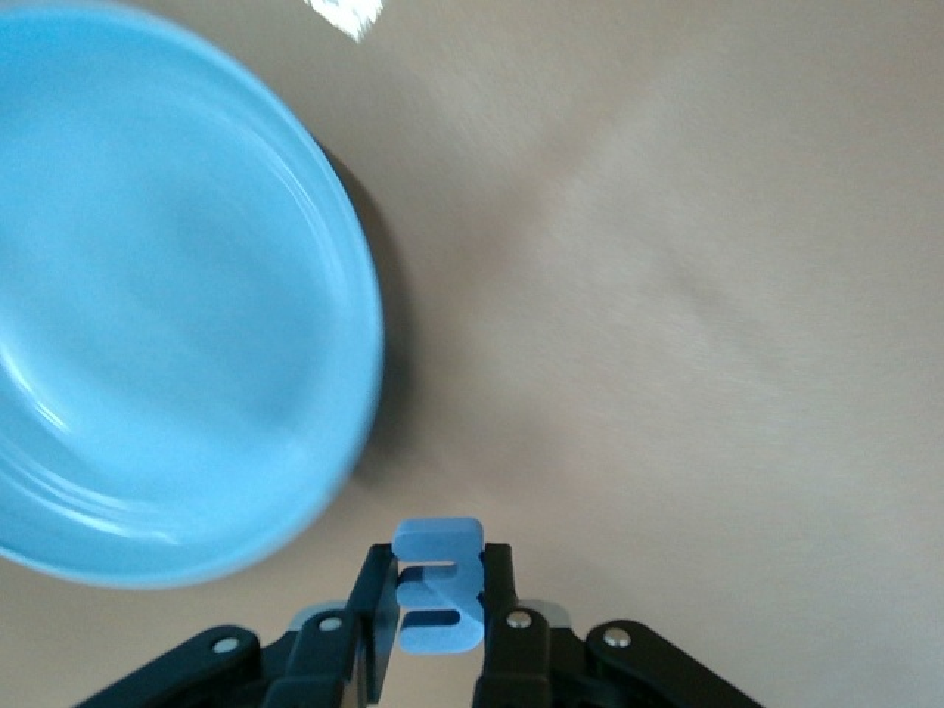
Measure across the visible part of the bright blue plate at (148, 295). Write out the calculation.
True size ≈ 18.9 cm
Opposite edges: (191, 34), (191, 583)
Apparent size = 583 - 34 = 549 px
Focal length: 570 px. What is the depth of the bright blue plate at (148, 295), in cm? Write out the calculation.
Distance from the camera = focal length × true size / apparent size = 570 × 18.9 / 549 = 19.6 cm
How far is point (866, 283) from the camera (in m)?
0.203
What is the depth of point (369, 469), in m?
0.227
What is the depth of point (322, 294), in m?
0.207
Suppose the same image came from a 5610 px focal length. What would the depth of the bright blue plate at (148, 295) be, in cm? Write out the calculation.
Distance from the camera = focal length × true size / apparent size = 5610 × 18.9 / 549 = 193.1 cm
